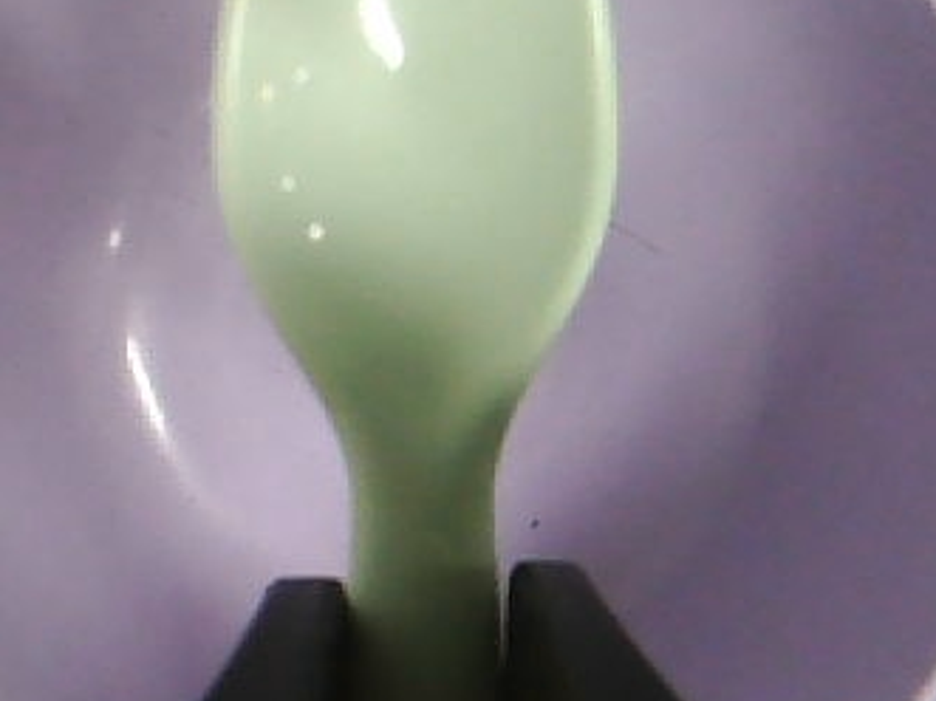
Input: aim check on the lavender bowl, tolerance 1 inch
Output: no
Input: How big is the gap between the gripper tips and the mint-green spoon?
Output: approximately 2.1 inches
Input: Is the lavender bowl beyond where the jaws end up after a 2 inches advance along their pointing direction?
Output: yes
